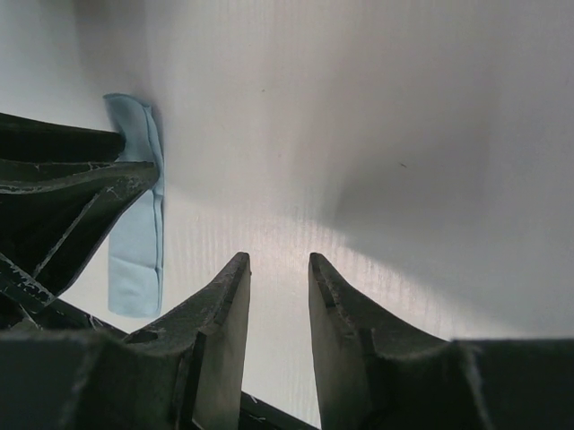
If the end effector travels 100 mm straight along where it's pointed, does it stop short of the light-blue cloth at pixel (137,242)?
no
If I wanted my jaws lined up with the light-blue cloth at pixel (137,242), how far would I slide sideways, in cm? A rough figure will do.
Around 9 cm to the left.
